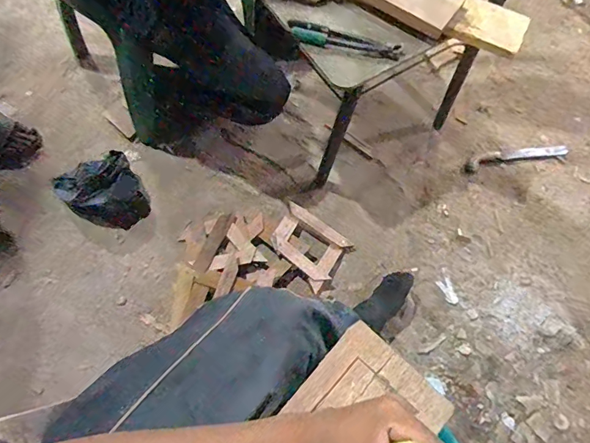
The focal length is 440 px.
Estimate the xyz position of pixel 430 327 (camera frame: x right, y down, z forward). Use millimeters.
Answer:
(329, 260, 1108)

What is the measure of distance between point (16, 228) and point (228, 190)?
0.54 metres

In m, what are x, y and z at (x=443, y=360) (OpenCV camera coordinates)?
(0.354, 0.333, 1.086)

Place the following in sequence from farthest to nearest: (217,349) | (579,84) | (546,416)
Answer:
(579,84) → (546,416) → (217,349)

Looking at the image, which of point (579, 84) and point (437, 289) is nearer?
point (437, 289)

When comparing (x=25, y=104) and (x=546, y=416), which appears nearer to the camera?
(x=546, y=416)

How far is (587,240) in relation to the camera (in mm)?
1270

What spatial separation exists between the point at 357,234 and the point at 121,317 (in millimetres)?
621

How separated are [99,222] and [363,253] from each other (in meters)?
0.68

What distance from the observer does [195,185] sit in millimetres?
1185

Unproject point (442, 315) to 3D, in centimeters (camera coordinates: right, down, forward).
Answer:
(36.4, 23.3, 112.4)

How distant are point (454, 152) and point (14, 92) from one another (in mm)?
1303

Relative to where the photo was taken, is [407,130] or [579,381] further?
[407,130]

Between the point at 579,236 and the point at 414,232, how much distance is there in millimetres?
470

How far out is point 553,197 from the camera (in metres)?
1.31

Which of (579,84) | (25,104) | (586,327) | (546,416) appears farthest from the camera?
(579,84)

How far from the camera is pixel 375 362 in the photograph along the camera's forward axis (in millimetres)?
498

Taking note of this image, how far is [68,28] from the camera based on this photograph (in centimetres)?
116.2

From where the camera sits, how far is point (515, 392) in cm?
106.5

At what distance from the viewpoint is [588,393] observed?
1.06 metres

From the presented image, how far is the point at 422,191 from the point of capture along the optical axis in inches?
48.52

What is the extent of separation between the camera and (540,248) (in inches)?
48.95

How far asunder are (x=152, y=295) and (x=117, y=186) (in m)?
0.30
